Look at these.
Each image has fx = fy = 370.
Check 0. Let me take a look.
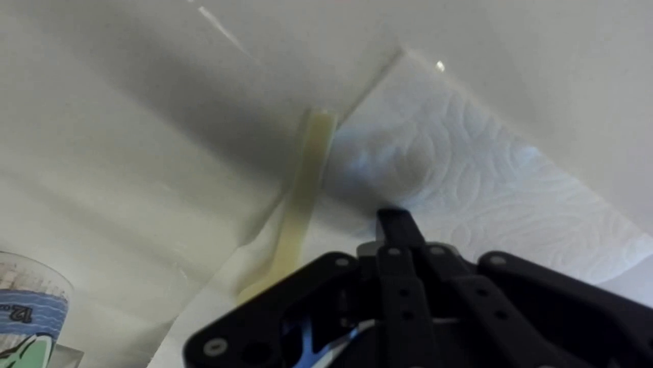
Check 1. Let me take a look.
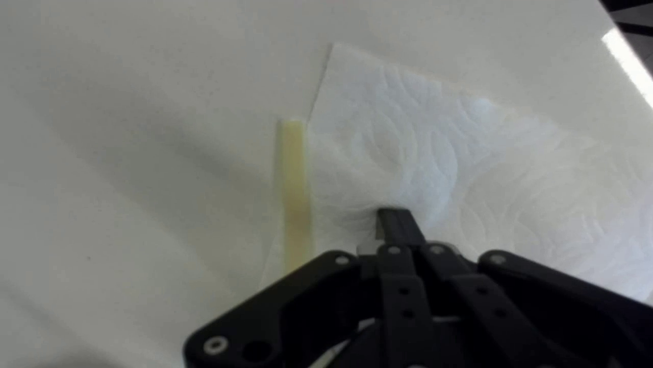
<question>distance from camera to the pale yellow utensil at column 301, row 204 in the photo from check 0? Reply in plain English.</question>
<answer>Roughly 16.5 centimeters.</answer>
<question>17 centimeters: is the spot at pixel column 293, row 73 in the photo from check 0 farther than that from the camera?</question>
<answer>No.</answer>
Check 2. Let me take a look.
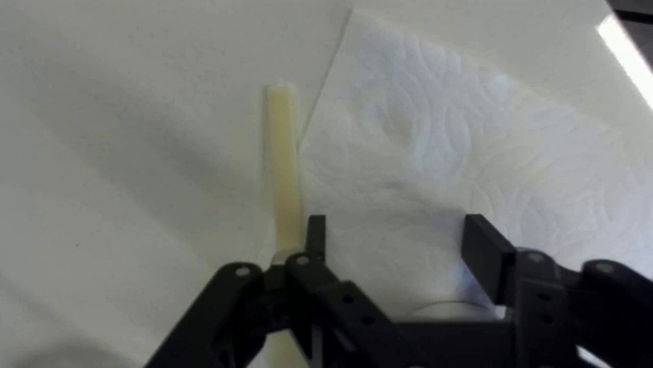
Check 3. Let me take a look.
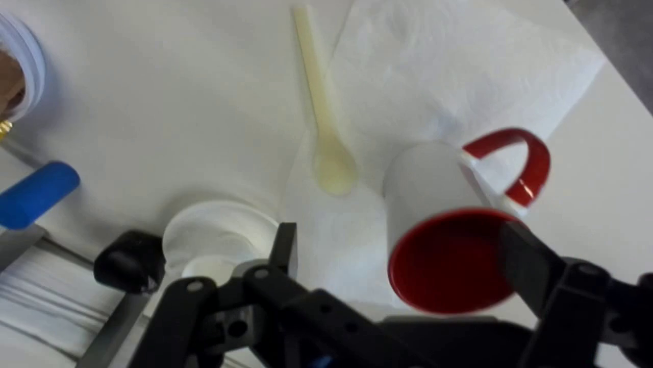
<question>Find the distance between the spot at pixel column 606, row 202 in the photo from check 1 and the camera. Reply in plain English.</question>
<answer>It's roughly 16.4 centimeters from the lens.</answer>
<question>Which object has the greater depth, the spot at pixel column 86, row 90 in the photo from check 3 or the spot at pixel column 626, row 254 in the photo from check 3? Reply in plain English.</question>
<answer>It would be the spot at pixel column 626, row 254 in the photo from check 3.</answer>
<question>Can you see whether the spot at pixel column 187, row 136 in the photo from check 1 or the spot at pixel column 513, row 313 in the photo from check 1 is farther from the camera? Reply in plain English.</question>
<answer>The spot at pixel column 187, row 136 in the photo from check 1, by depth.</answer>
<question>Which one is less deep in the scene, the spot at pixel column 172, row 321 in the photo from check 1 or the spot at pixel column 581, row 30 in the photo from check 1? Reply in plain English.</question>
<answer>Looks like the spot at pixel column 581, row 30 in the photo from check 1.</answer>
